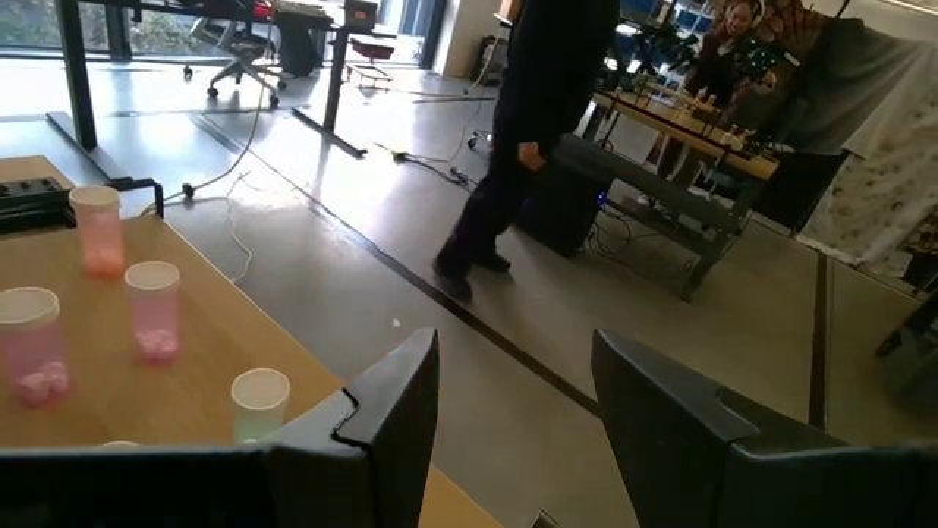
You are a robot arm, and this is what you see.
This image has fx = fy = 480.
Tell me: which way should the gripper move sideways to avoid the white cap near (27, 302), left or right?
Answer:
right
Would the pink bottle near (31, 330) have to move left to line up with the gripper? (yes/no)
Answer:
no
